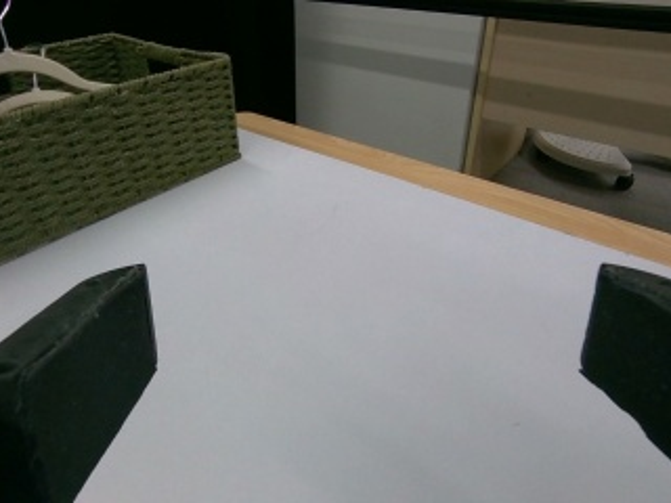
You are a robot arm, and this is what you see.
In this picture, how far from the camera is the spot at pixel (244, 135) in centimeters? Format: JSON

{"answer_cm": 62.6}

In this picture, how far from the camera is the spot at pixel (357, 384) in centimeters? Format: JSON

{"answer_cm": 28.8}

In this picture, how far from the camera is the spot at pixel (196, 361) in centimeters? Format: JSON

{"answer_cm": 30.3}

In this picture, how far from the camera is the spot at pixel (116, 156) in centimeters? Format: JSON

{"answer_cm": 43.9}

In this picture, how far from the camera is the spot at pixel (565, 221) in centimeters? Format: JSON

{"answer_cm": 47.5}

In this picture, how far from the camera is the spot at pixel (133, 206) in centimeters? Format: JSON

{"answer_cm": 47.1}

